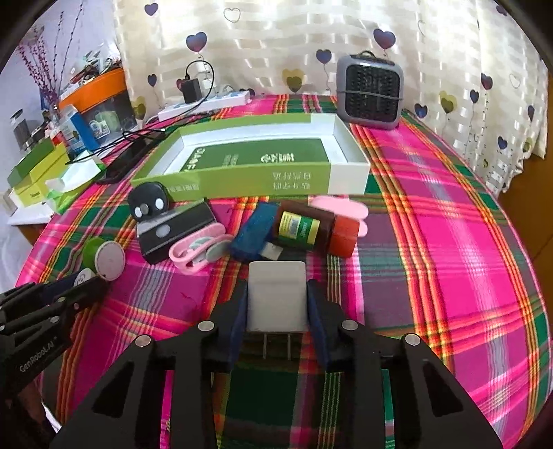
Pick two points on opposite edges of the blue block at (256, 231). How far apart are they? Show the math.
Real size ~ 2.5 cm
Opposite edges: (242, 224), (271, 239)
Apparent size = sqrt((271 - 242)**2 + (239 - 224)**2) = 33 px
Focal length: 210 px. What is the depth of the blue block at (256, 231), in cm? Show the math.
Distance = focal length * real size / apparent size = 210 * 2.5 / 33 = 15.9 cm
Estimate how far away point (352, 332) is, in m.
0.07
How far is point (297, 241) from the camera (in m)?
0.14
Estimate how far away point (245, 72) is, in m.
0.46
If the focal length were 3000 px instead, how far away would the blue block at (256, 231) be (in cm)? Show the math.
Distance = focal length * real size / apparent size = 3000 * 2.5 / 33 = 227.3 cm
